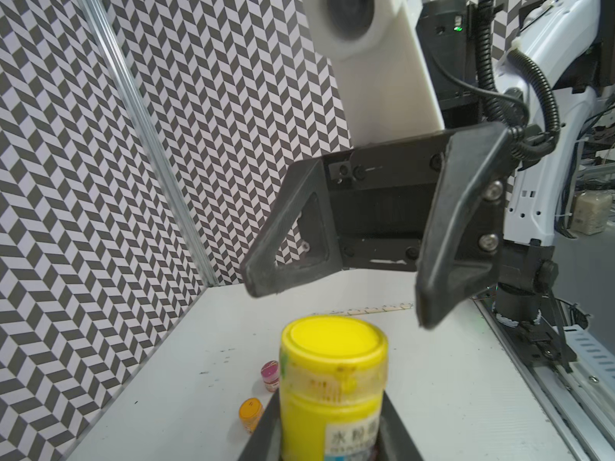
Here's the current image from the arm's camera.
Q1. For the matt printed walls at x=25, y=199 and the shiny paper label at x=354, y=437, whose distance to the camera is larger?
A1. the matt printed walls

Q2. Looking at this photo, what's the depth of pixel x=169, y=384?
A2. about 49.2 centimetres

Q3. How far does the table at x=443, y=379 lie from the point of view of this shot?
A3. about 36.7 centimetres

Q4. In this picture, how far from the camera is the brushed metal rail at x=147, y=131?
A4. about 68.2 centimetres

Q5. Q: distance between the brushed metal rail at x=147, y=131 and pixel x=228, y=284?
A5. about 43.5 centimetres

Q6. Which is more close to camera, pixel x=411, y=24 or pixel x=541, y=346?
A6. pixel x=411, y=24

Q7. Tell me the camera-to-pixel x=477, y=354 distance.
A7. about 38.9 centimetres

